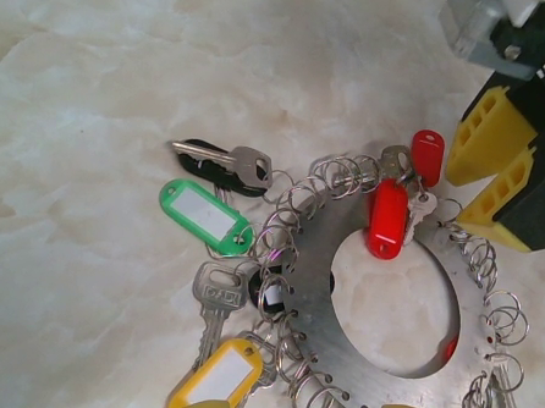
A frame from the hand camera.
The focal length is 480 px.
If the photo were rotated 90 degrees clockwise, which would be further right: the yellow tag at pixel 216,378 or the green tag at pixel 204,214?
the green tag
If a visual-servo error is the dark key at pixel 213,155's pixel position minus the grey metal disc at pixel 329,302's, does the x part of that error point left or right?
left
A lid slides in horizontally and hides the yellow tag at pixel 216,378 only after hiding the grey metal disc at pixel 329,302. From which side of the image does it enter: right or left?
right
